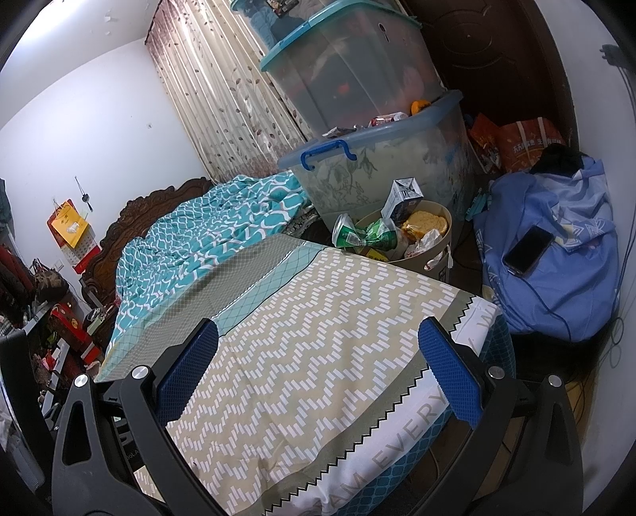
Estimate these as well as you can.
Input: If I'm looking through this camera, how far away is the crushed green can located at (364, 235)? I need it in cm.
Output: Close to 39.2 centimeters.
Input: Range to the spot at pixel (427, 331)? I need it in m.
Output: Around 0.100 meters.
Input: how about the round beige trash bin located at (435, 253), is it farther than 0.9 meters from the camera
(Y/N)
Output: N
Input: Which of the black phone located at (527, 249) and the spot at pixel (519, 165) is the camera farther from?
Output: The spot at pixel (519, 165) is farther.
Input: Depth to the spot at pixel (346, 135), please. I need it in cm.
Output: Around 48.1 centimeters.
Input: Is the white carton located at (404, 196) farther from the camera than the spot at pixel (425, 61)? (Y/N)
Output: N
